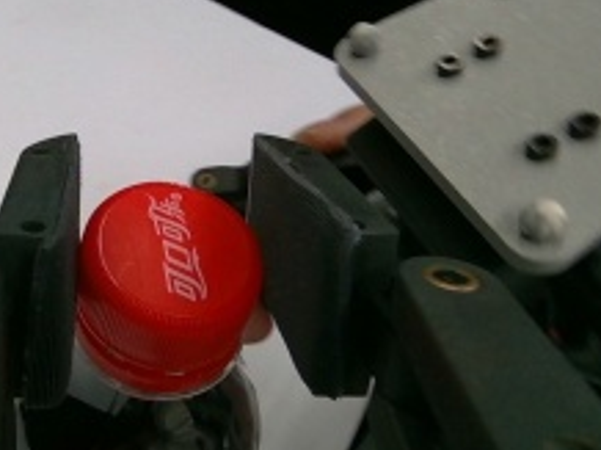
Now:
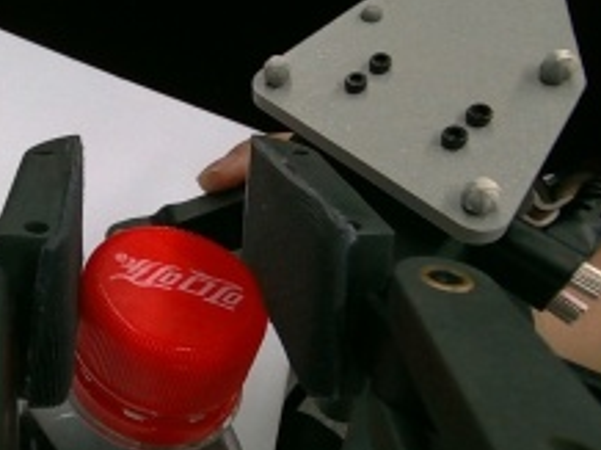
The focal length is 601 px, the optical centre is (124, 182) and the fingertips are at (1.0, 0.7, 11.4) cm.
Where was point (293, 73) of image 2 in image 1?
[382, 45]
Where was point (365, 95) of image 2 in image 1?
[457, 81]
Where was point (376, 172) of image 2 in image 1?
[438, 172]
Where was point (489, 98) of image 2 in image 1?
out of view
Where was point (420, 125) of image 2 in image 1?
[508, 127]
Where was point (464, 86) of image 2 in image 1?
[583, 89]
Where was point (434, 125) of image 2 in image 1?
[525, 129]
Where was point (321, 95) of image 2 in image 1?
[405, 74]
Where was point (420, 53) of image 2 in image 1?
[543, 42]
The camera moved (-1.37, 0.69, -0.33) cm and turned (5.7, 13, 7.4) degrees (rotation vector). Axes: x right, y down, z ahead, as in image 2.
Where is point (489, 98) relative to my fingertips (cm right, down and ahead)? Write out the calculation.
Same point in image 1: out of view, so can't triangulate
Depth by eye: about 13.0 cm
Right of the camera = (x - centre x) * depth / focal length = (489 - 124) * 13.0 / 601 = 7.9 cm
Down from the camera = (y - centre y) * depth / focal length = (98 - 182) * 13.0 / 601 = -1.8 cm
From the fingertips = (right, down, depth) - fingertips = (7.9, -1.8, 13.0) - (1.0, 0.7, 11.4) = (6.9, -2.5, 1.6) cm
Between the fingers? no
